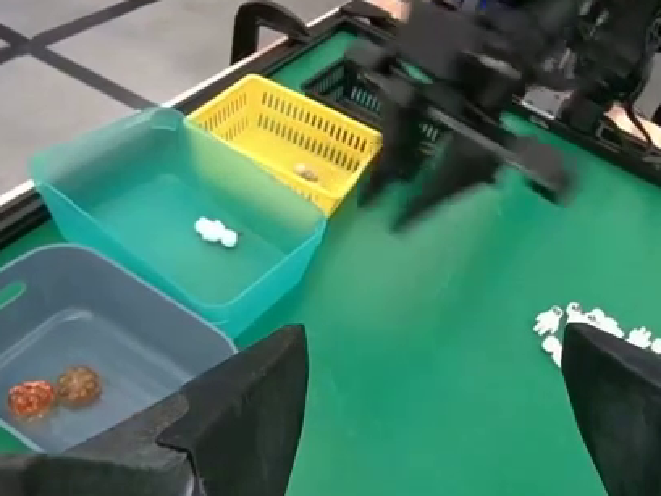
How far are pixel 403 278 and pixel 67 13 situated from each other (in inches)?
83.36

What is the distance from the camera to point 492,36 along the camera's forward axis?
0.295 metres

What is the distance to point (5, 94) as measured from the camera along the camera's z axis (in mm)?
1692

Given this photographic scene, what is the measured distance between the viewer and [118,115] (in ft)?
5.717

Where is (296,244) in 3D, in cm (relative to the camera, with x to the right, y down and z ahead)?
(-2.8, -0.3, 46.1)

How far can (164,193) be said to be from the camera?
487mm

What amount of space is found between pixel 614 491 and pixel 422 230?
1.511ft

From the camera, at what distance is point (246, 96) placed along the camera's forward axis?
0.541 metres

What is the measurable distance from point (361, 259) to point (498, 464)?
0.213m

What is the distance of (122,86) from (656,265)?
1765 mm

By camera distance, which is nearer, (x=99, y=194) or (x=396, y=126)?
(x=396, y=126)

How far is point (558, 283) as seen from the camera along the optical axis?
0.523 m

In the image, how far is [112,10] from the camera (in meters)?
2.192

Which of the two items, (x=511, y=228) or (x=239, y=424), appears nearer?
(x=239, y=424)

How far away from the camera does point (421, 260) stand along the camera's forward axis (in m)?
0.505

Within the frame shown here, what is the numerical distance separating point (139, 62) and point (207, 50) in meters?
0.278

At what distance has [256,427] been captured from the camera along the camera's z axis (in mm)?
77

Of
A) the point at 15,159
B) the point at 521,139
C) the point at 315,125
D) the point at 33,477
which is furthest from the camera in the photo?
the point at 15,159

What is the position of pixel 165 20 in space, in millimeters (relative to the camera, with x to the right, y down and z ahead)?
(-665, -931, 2232)

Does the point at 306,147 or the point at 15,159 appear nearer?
the point at 306,147

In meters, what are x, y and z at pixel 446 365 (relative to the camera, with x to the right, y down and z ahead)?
(0.098, 0.099, 0.430)

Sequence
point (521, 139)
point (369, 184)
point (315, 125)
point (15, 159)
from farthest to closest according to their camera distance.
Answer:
point (15, 159), point (315, 125), point (369, 184), point (521, 139)

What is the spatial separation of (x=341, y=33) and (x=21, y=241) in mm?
534
